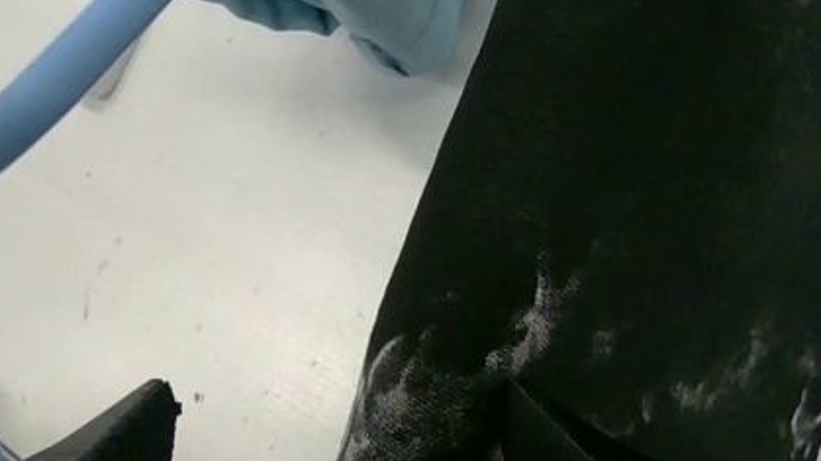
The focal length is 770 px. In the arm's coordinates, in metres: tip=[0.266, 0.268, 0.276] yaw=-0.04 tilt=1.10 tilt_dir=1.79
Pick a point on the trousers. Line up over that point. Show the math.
Trousers: at (684, 197)
Where the gripper would land: (582, 400)
Offset right in the picture ~ 0.061 m
Offset up in the picture ~ 0.039 m
Picture right, in the arm's axes = (cos(yaw), sin(yaw)) = (cos(-0.04), sin(-0.04)) = (0.999, -0.040)
Picture up, in the arm's axes = (-sin(yaw), cos(yaw)) = (0.040, 0.999)
Move = offset right * picture right + offset up * picture up = 0.061 * (0.999, -0.040) + 0.039 * (0.040, 0.999) = (0.062, 0.037) m
New position = tip + move = (0.266, 0.268) + (0.062, 0.037) = (0.328, 0.305) m
Distance to move = sqrt(0.062**2 + 0.037**2) = 0.072 m
Lined up before moving (within 0.02 m)? 0.072 >= 0.02, so no
